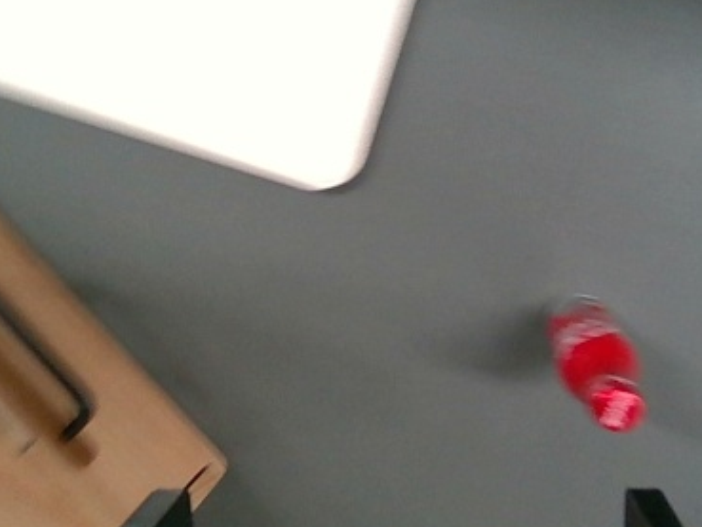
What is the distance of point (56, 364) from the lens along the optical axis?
54.1 cm

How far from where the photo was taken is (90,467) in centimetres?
52.7

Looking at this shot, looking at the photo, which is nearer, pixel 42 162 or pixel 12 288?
pixel 12 288

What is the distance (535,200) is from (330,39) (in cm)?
20.6

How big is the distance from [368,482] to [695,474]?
0.909 feet

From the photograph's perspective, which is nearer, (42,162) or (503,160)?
(503,160)

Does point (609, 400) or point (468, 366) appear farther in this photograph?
point (468, 366)

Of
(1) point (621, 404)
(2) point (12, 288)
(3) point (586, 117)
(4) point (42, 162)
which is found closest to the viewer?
(1) point (621, 404)

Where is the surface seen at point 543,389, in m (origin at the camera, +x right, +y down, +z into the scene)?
(0.160, 0.104, 0.595)

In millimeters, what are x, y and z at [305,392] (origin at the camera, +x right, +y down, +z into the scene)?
(-37, 109, 633)

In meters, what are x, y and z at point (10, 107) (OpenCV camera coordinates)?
(-0.276, -0.128, 0.636)

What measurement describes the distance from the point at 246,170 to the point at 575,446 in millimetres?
355

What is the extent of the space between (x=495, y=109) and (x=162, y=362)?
35.1 centimetres

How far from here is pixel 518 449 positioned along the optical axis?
0.607 m

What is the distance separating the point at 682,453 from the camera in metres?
0.582

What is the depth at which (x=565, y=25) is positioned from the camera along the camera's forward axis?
54.4 centimetres

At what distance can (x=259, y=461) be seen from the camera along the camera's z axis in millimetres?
651

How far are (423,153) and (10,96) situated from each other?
34.2cm

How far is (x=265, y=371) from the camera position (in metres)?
0.636

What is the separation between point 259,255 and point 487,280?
18.9 centimetres

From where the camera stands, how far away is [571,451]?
599 mm

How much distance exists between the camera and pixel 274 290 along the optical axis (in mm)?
622

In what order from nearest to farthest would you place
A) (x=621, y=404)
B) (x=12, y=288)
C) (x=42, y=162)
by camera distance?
(x=621, y=404)
(x=12, y=288)
(x=42, y=162)
